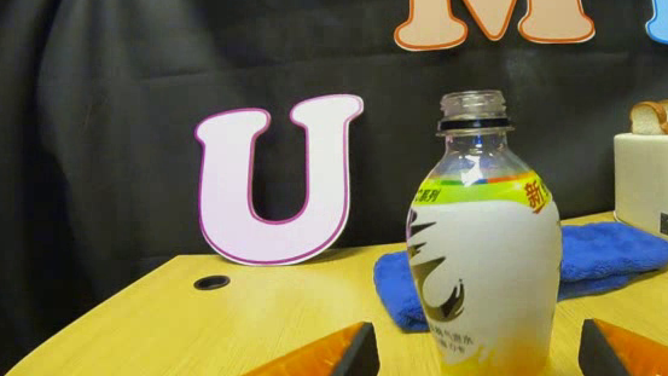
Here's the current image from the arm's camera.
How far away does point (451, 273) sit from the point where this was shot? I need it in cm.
Point (451, 273) sits about 13.0 cm away.
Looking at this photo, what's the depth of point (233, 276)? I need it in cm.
The depth is 57.1 cm.
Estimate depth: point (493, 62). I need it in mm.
Its depth is about 593 mm.
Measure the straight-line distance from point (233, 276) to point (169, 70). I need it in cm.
Roughly 44.3 cm in a straight line.
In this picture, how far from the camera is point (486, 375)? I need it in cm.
13.8 cm from the camera.
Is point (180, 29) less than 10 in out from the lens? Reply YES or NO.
NO.
